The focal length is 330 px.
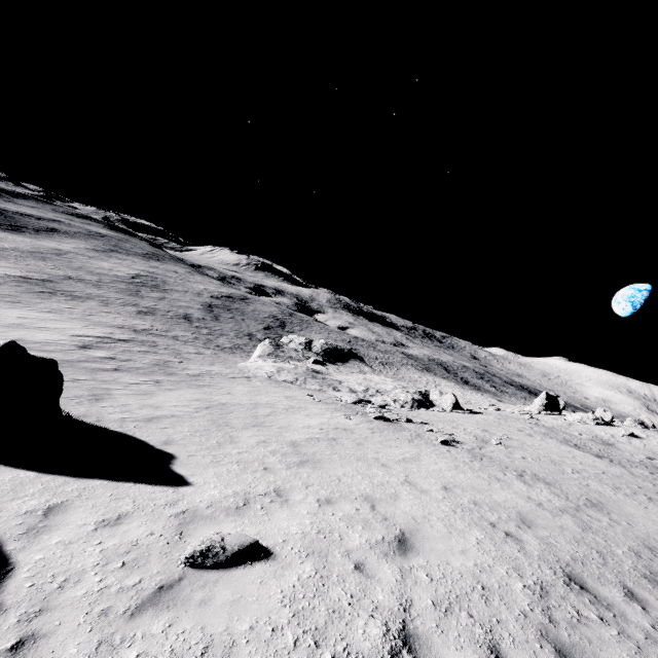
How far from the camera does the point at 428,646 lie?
159 inches

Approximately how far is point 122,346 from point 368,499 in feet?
89.9

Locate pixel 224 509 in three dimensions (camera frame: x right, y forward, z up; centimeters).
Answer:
(-205, 647, -355)

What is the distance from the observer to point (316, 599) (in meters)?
4.45

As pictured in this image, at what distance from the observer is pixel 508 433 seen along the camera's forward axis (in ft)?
72.5

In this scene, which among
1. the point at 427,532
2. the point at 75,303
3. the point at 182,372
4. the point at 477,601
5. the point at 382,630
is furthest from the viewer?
the point at 75,303

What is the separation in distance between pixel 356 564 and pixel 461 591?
1639 mm

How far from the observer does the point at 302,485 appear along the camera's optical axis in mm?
8234

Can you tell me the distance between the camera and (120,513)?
5.79m

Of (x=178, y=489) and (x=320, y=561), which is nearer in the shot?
(x=320, y=561)

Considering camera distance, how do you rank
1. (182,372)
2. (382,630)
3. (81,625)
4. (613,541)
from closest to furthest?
(81,625) → (382,630) → (613,541) → (182,372)

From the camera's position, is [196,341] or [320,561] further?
[196,341]

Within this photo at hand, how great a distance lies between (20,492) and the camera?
5.92 metres

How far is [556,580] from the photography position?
593 cm

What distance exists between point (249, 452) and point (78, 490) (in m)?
4.43

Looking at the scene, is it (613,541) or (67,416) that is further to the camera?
(67,416)

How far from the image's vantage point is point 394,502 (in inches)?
318

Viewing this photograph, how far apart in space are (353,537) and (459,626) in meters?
2.19

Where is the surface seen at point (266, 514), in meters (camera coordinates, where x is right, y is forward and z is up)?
(-1.23, 6.53, -3.68)

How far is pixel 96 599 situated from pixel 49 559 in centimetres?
114

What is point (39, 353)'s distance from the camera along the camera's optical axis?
1902 cm

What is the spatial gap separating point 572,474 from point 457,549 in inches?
445

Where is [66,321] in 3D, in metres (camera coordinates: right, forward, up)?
(-26.47, 33.16, 0.78)
